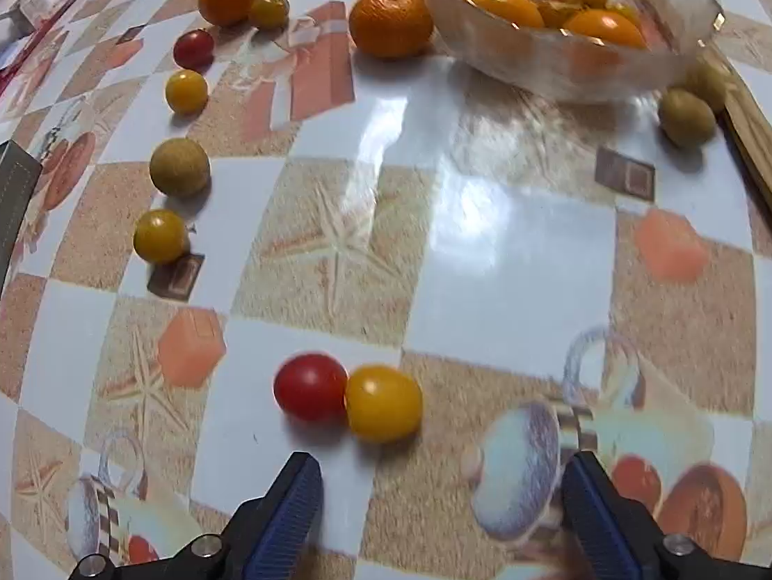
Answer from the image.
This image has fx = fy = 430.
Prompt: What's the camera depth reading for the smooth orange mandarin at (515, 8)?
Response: Approx. 122 mm.

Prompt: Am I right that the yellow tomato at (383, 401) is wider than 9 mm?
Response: Yes.

